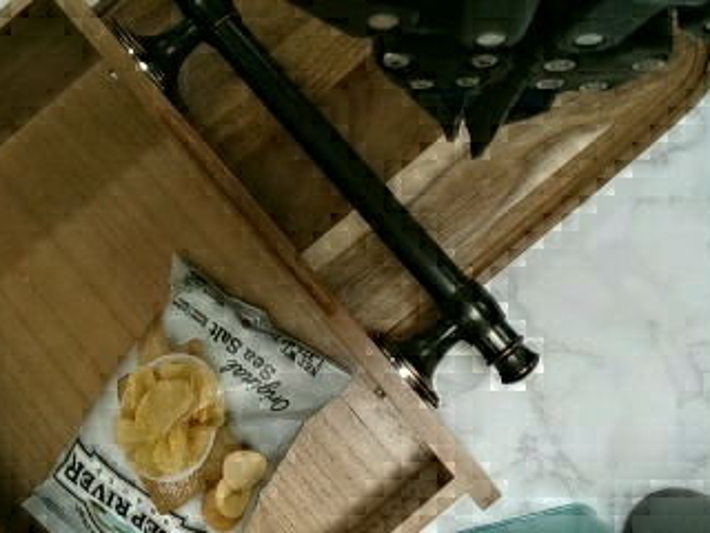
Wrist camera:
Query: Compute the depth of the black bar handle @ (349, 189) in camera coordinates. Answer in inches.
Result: 14.9 in
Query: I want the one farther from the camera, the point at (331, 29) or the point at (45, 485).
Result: the point at (331, 29)
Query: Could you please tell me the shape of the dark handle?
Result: A long, straight bar
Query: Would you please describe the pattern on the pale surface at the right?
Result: It has a marble-like pattern of soft grey veins on white.
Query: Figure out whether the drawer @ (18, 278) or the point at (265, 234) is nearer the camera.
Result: the point at (265, 234)
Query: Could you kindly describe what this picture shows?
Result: A bag of sea salt chips lies in a wooden drawer with a dark handle, next to a wooden board on a pale marbled surface, with dark gripper fingers at the top.
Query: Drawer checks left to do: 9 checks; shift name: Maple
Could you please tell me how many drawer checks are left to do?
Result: 9 checks
